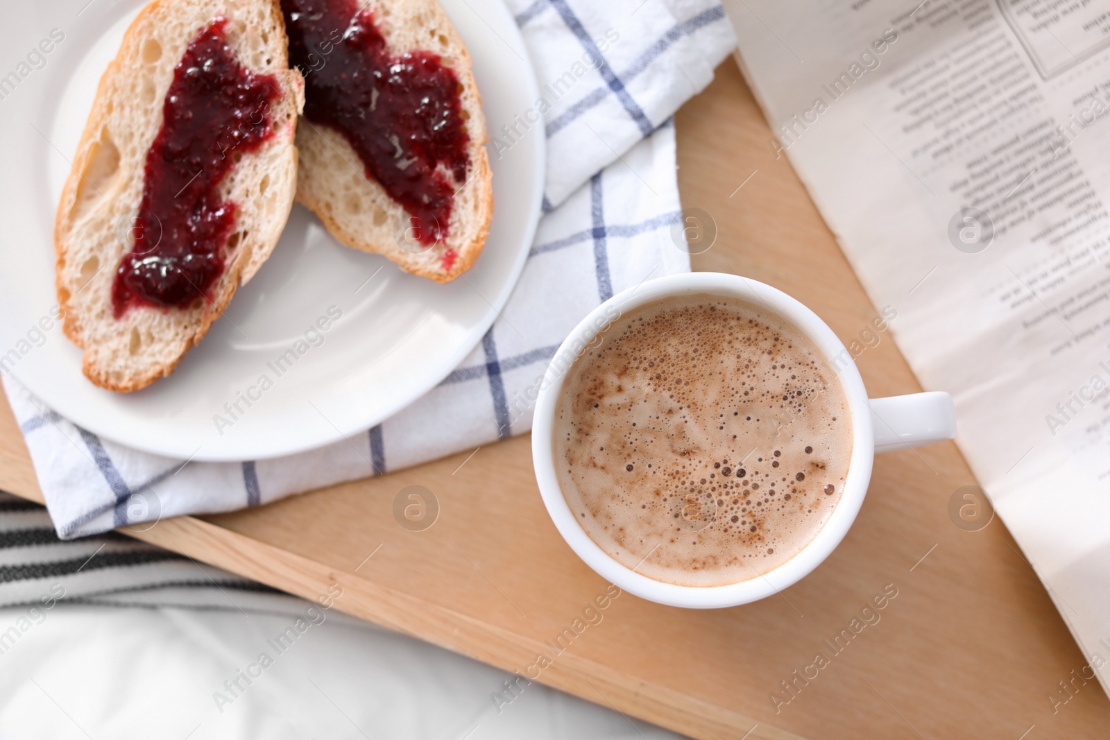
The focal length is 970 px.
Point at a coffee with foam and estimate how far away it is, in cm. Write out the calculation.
Location: (703, 440)
Opposite edges: (556, 433), (849, 449)
Span in the image = sqrt((849 - 556)**2 + (449 - 433)**2) = 293 px
Actual span ~ 8.6 cm
Depth = focal length * actual span / span in the image = 970 * 8.6 / 293 = 28.5 cm
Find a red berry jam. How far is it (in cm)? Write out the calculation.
Location: (192, 175)
Opposite edges: (155, 304), (225, 20)
Span in the image = sqrt((225 - 155)**2 + (304 - 20)**2) = 292 px
Actual span ~ 9.3 cm
Depth = focal length * actual span / span in the image = 970 * 9.3 / 292 = 30.9 cm
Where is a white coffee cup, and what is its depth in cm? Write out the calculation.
Location: (861, 408)
Opposite edges: (532, 455), (954, 418)
Span in the image = sqrt((954 - 532)**2 + (455 - 418)**2) = 424 px
Actual span ~ 12.0 cm
Depth = focal length * actual span / span in the image = 970 * 12.0 / 424 = 27.5 cm
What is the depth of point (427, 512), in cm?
32.3
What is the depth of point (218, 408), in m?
0.319
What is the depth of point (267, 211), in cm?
31.2
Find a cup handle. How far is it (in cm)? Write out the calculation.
Location: (913, 419)
Opposite edges: (873, 426), (954, 412)
Span in the image = sqrt((954 - 873)**2 + (426 - 412)**2) = 82 px
Actual span ~ 2.4 cm
Depth = focal length * actual span / span in the image = 970 * 2.4 / 82 = 28.4 cm
